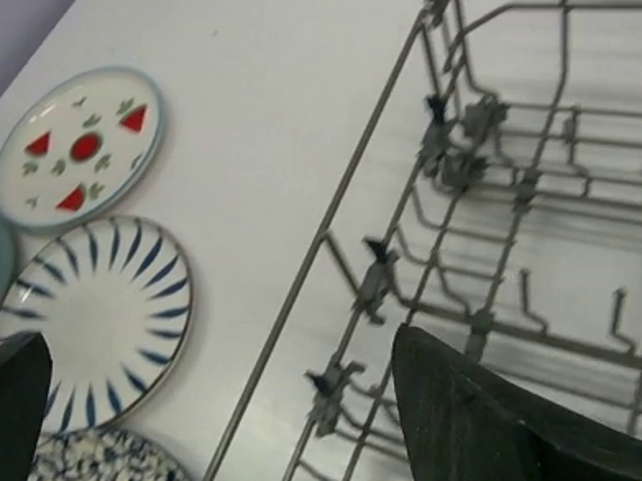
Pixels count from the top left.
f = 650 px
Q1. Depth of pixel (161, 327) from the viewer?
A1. 51.0 cm.

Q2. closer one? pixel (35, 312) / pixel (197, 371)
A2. Pixel (197, 371).

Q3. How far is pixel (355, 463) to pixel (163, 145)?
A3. 36.5 cm.

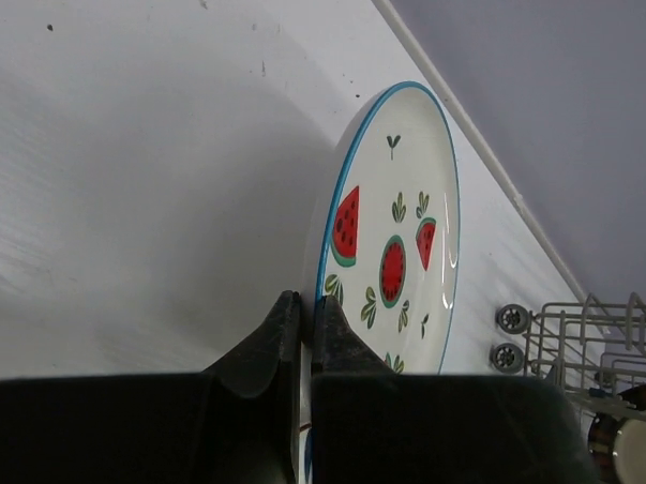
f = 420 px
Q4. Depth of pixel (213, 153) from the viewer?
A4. 24.0 cm.

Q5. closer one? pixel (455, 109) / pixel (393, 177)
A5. Pixel (393, 177).

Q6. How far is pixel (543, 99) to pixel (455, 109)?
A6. 9.2 cm.

